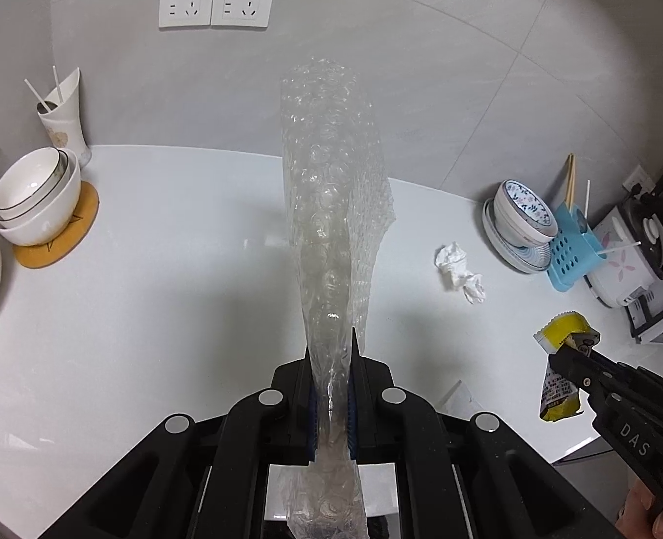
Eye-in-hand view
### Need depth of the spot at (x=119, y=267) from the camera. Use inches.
13.2

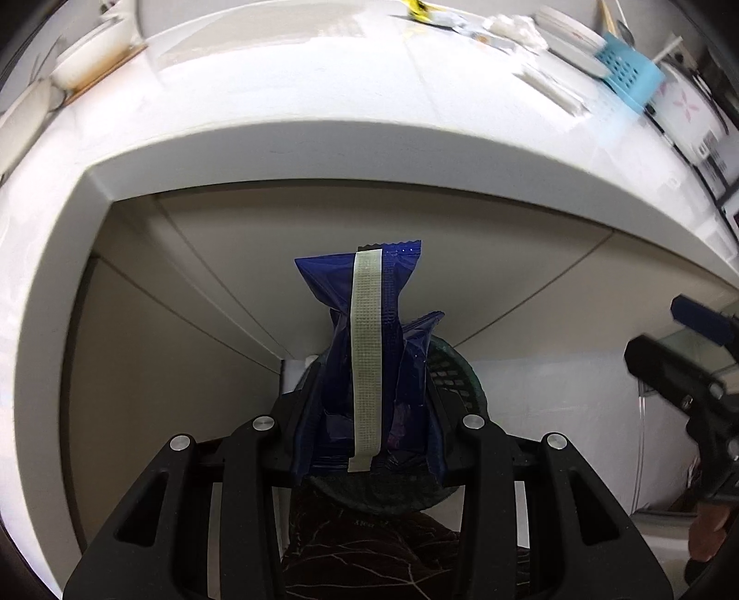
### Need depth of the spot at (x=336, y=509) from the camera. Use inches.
13.0

